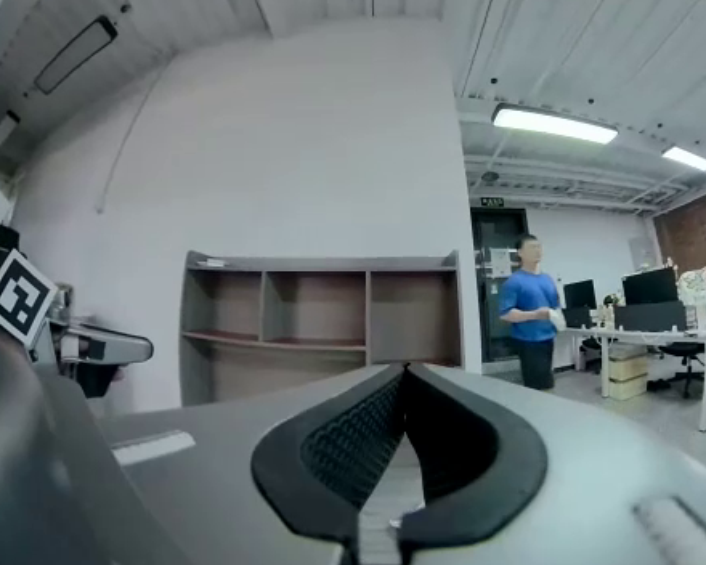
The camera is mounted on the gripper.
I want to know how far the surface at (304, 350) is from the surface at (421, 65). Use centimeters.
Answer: Around 136.4 cm.
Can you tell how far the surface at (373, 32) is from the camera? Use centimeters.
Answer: Looks like 96.1 cm.
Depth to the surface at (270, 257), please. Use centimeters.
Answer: It's roughly 85.0 cm from the lens.
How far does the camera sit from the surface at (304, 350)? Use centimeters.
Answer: I'd estimate 79.0 cm.
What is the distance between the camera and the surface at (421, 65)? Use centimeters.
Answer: It's about 87.6 cm away.
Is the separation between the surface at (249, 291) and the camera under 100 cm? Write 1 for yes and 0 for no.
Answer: 1
